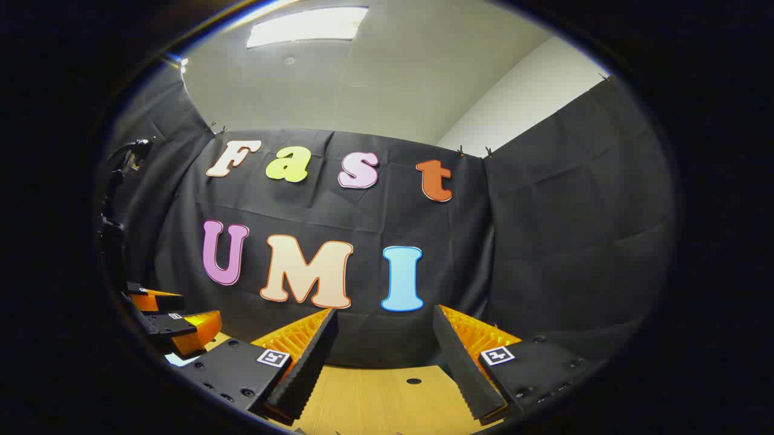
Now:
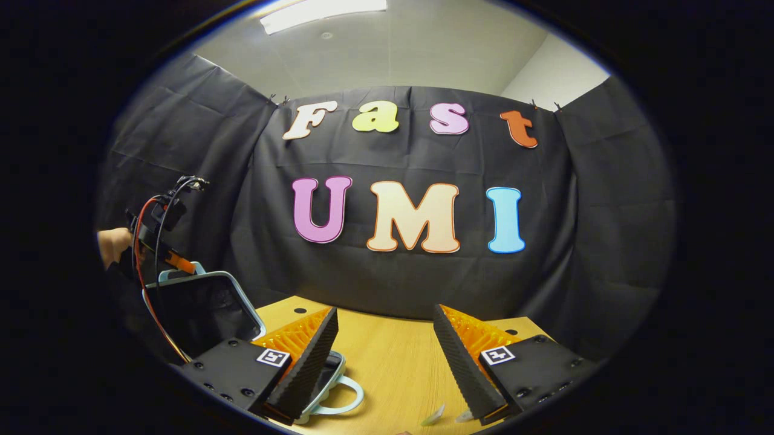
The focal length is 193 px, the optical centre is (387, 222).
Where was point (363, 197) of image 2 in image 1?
[260, 248]
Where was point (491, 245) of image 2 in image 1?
[384, 303]
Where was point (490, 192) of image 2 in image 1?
[387, 251]
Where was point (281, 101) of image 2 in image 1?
[219, 131]
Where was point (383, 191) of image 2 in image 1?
[277, 245]
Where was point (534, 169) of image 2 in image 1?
[443, 224]
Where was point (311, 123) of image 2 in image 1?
[232, 162]
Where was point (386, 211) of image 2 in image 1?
[278, 264]
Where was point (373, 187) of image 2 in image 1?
[270, 239]
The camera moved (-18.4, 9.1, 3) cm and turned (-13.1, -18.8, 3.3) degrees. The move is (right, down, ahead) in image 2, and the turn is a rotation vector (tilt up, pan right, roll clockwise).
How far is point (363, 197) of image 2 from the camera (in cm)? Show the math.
Same point in image 1: (260, 248)
Lens distortion: too large to triangulate
Estimated depth ~ 80.4 cm
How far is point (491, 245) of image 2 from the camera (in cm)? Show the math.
Same point in image 1: (384, 303)
Lens distortion: too large to triangulate
Estimated depth ~ 72.0 cm
